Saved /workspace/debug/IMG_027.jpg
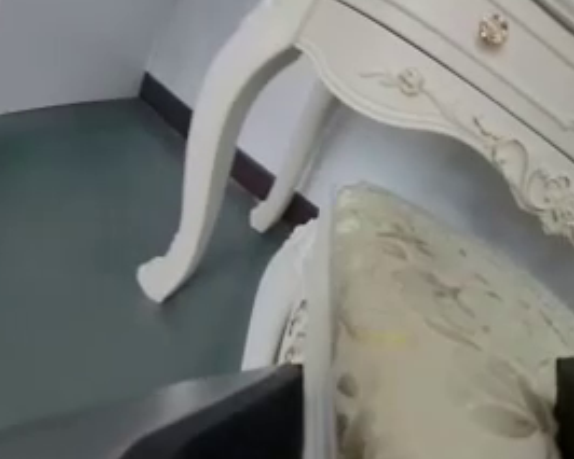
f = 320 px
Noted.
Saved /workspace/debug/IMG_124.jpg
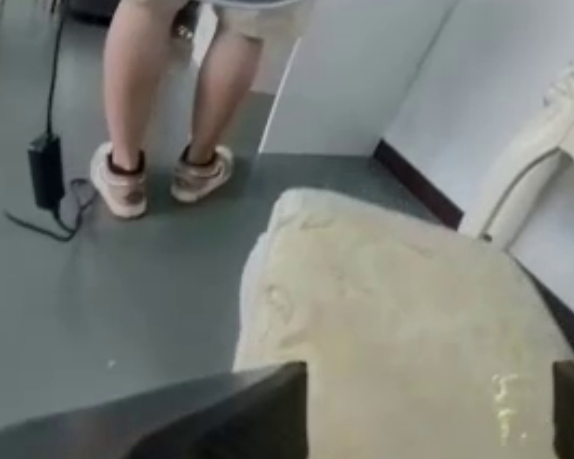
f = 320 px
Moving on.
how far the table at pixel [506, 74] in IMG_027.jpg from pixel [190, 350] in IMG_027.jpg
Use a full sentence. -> The table at pixel [506, 74] in IMG_027.jpg and pixel [190, 350] in IMG_027.jpg sit about 661mm from each other.
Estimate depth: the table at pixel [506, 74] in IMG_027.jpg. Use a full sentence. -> The estimated depth of the table at pixel [506, 74] in IMG_027.jpg from the camera is 268mm.
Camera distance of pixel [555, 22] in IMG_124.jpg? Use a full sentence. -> The depth of pixel [555, 22] in IMG_124.jpg is 677mm.
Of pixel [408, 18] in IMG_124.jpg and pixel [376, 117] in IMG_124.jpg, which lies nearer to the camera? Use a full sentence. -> Depth-wise, of pixel [408, 18] in IMG_124.jpg and pixel [376, 117] in IMG_124.jpg, the nearer is pixel [408, 18] in IMG_124.jpg.
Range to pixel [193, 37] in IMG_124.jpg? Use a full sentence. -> The depth at pixel [193, 37] in IMG_124.jpg is 1768mm.
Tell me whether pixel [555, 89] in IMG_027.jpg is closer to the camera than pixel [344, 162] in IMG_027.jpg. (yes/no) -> Yes
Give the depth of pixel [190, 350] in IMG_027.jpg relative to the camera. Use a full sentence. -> The depth at pixel [190, 350] in IMG_027.jpg is 624mm.
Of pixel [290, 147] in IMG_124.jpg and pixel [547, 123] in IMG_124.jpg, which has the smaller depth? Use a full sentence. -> Between pixel [290, 147] in IMG_124.jpg and pixel [547, 123] in IMG_124.jpg, the one more in the foreground is pixel [547, 123] in IMG_124.jpg.
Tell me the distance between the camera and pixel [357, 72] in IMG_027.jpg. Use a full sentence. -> The camera sees pixel [357, 72] in IMG_027.jpg at a depth of 338mm.
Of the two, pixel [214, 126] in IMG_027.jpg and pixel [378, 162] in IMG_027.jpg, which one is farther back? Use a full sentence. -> Ranking pixel [214, 126] in IMG_027.jpg and pixel [378, 162] in IMG_027.jpg by depth, the farther comes out as pixel [378, 162] in IMG_027.jpg.
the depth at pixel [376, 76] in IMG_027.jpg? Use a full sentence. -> Along the camera's viewing axis, pixel [376, 76] in IMG_027.jpg is 329mm out.
